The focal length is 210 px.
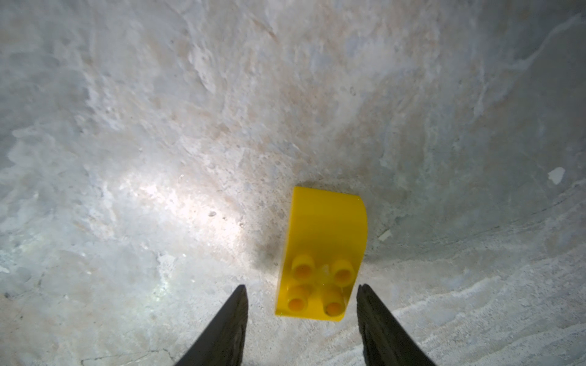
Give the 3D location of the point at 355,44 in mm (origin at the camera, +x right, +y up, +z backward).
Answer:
(21, 48, -77)

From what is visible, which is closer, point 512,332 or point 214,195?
point 214,195

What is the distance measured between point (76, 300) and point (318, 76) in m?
0.16

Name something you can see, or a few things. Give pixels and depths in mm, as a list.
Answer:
- round-topped brick (327, 227): 82 mm

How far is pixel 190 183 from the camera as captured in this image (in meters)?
0.09

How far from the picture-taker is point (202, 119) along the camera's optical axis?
0.273ft

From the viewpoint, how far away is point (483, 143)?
0.300 ft

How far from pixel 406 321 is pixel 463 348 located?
0.167 ft

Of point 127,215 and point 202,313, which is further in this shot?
point 202,313

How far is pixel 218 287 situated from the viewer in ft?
0.37

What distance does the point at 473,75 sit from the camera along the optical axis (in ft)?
0.27

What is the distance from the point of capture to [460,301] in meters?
0.12

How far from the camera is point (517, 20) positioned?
77 mm

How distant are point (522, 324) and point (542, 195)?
8.9 cm

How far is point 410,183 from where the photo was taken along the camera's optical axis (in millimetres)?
96

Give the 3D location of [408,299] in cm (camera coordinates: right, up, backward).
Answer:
(6.4, -6.4, -12.0)

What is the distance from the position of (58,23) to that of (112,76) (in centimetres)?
2.0
